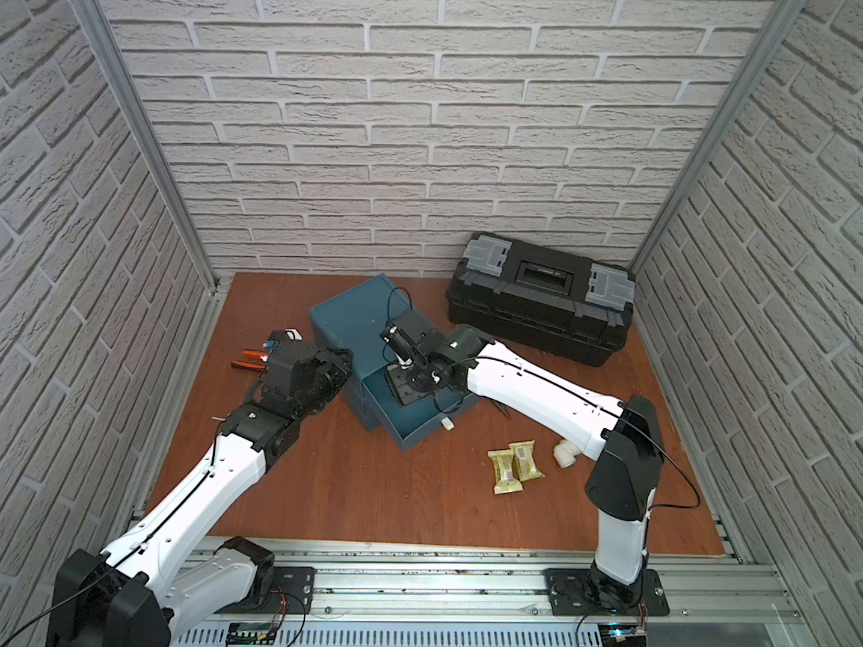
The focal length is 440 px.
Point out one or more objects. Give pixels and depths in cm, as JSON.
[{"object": "black plastic toolbox", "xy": [547, 298], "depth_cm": 97.0}]
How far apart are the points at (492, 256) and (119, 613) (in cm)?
91.4
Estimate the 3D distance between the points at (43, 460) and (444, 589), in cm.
69.2
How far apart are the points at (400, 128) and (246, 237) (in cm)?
50.7
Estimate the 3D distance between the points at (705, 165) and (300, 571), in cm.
116.7
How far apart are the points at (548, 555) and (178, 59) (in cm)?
117.3
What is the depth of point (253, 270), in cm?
124.9
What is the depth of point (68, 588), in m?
0.40
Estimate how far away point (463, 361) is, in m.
0.57
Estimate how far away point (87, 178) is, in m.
0.77
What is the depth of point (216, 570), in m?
0.59
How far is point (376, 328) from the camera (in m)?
0.85
